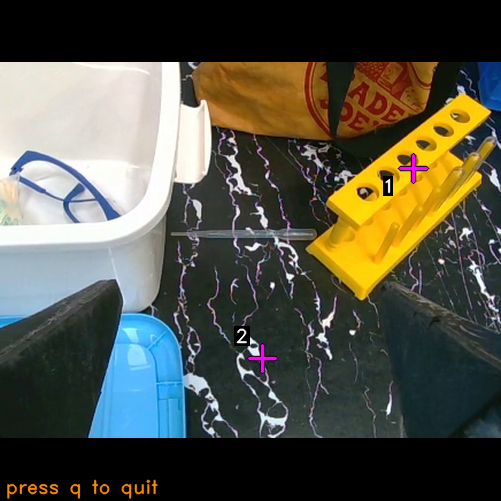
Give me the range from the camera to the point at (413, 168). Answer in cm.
42.9cm
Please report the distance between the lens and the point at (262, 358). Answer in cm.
41.9cm
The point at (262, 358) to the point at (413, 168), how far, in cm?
23.2cm
